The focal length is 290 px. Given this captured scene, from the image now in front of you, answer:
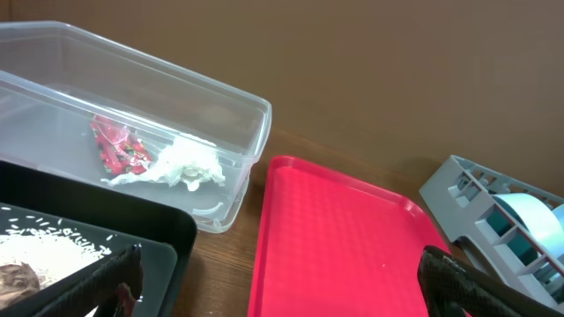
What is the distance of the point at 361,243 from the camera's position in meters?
0.396

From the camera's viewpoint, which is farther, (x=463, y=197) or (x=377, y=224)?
(x=463, y=197)

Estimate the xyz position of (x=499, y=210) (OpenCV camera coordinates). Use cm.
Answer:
(33.4, 7.8, 43.6)

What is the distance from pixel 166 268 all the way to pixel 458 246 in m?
0.470

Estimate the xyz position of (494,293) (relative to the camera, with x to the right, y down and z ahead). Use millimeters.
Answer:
(47, 30, 63)

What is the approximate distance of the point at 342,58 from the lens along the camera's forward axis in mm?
549

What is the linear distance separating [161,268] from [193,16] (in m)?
0.453

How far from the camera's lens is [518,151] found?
0.627m

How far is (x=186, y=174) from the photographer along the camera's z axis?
1.133 ft

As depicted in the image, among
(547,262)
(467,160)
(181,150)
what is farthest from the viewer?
(467,160)

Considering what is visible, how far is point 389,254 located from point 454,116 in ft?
1.200

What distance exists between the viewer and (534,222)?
396 millimetres

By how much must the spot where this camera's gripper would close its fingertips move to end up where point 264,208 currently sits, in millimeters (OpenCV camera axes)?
(-22, 29, 274)

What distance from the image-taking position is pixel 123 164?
32.6 centimetres

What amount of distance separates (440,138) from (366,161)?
0.165 m

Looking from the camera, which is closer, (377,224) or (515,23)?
(377,224)

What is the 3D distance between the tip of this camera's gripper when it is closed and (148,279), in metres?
0.202

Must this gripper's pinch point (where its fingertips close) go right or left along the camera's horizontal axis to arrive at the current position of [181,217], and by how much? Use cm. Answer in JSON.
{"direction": "left", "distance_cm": 9.3}

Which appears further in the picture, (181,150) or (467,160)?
(467,160)

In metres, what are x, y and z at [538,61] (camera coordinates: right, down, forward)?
(0.485, -0.187, 0.537)

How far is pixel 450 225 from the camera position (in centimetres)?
50.6

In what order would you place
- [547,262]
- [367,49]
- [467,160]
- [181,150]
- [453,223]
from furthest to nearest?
[467,160]
[367,49]
[453,223]
[547,262]
[181,150]

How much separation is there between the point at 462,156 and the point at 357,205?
0.335 meters

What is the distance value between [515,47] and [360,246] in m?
0.483

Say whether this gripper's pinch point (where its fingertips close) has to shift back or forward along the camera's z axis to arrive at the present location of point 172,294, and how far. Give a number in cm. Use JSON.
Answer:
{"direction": "forward", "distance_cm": 13.0}

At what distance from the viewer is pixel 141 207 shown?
26.2 cm

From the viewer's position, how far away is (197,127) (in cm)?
45.1
